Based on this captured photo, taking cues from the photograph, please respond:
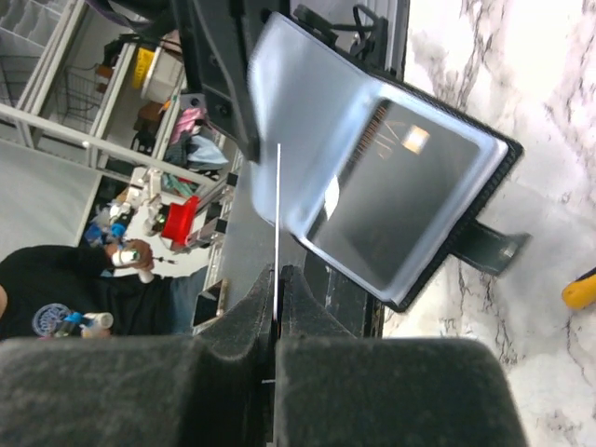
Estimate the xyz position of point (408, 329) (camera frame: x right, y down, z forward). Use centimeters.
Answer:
(8.7, 8.3, 29.5)

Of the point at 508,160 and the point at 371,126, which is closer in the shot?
the point at 508,160

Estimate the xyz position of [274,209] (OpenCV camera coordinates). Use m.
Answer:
(-0.014, -0.008, 0.192)

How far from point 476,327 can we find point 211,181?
6.622ft

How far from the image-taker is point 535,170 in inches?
9.39

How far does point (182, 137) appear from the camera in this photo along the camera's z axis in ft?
6.844

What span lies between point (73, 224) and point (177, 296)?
169.0cm

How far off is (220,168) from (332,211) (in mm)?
2059

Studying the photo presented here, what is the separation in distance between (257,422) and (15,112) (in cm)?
221.3

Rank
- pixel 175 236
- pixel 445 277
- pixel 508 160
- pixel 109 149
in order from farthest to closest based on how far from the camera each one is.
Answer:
1. pixel 109 149
2. pixel 175 236
3. pixel 445 277
4. pixel 508 160

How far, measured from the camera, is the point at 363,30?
473 mm

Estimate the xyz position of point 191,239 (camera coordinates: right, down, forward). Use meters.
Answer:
(-0.302, 0.037, 1.007)

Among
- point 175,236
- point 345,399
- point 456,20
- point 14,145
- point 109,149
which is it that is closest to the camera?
point 345,399

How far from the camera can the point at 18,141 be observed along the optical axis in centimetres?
201.4

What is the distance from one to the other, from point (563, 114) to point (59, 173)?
279.8 cm

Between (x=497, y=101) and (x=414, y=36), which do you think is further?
(x=414, y=36)

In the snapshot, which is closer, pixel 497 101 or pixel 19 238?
pixel 497 101

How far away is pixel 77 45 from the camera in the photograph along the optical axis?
205.7 cm

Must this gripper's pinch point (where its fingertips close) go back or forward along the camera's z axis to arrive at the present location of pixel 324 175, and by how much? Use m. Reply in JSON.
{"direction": "forward", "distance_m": 0.028}

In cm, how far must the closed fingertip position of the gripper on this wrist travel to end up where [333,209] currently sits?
4.6

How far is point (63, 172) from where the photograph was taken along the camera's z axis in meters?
2.399

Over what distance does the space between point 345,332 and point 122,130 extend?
2.446 metres

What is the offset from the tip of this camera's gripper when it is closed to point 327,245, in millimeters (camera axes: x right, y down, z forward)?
(19, -10, 36)

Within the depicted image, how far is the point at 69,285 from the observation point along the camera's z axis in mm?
1018

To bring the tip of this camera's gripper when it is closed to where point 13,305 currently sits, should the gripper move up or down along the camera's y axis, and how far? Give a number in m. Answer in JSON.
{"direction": "down", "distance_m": 0.180}

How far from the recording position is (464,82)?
0.319 m

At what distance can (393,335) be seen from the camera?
306mm
